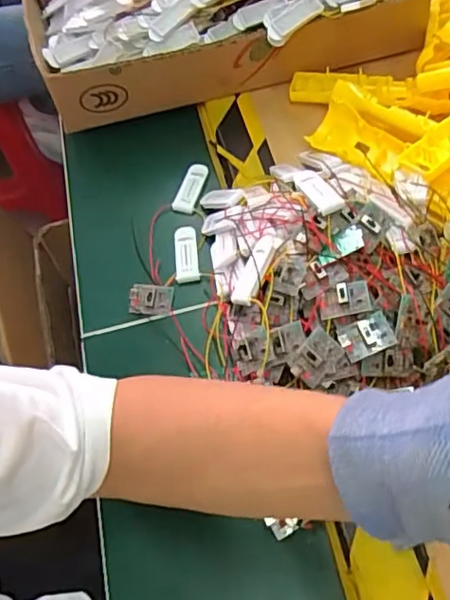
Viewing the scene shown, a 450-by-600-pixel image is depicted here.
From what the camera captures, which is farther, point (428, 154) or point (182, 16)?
point (182, 16)

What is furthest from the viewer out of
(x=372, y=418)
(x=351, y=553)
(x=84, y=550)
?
(x=84, y=550)

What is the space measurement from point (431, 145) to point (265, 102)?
21.5 cm

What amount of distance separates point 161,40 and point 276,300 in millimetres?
288

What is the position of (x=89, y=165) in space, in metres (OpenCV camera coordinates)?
(-0.146, -0.147, 0.624)

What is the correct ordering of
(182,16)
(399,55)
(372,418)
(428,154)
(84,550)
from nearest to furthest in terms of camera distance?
1. (372,418)
2. (428,154)
3. (182,16)
4. (399,55)
5. (84,550)

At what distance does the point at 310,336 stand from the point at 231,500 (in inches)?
6.25

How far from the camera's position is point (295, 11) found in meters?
0.53

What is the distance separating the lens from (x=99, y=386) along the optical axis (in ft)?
1.19

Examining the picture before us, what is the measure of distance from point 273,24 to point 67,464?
0.43 m

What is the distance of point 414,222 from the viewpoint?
1.509 ft

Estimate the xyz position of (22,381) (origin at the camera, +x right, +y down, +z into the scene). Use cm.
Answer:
(-11.8, 4.7, 34.7)

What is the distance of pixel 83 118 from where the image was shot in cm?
59.1

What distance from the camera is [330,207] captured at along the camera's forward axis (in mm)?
436

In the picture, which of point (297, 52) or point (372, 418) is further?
point (297, 52)

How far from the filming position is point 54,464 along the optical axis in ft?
1.07

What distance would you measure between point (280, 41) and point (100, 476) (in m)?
0.42

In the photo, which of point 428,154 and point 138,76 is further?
point 138,76

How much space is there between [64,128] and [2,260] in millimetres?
525

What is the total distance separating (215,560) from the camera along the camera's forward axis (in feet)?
1.34

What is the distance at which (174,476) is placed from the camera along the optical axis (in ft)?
0.99

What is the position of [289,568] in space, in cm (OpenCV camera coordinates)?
(4.4, 17.8, 39.6)

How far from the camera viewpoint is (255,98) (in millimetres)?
626
